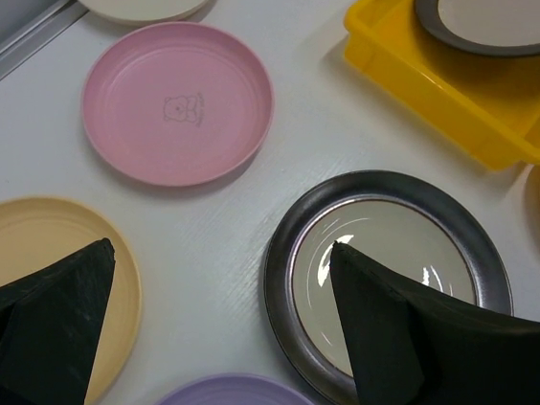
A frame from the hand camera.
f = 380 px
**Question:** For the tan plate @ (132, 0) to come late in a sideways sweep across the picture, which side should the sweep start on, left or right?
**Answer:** Right.

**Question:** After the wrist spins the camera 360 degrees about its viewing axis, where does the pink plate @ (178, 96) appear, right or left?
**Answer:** Left.

